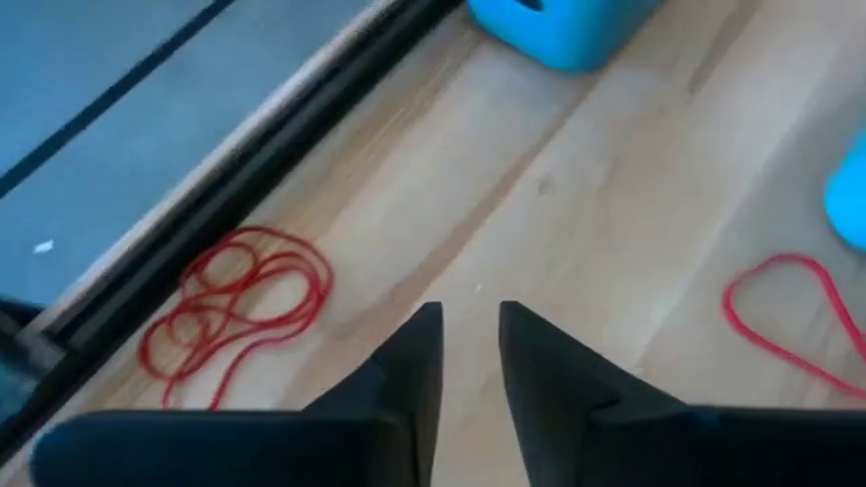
How much should the hand move in the plane perpendicular to the gripper's axis to point right at the black frame rail located at x=259, y=168? Give it in mm. Reply in plain English.
Answer: Shift 96 millimeters left and 19 millimeters up.
Compute the distance along the gripper's forward axis from the finger tips to the black frame rail located at x=259, y=168. Give it in mm. Reply in plain English.
Answer: Roughly 114 millimeters.
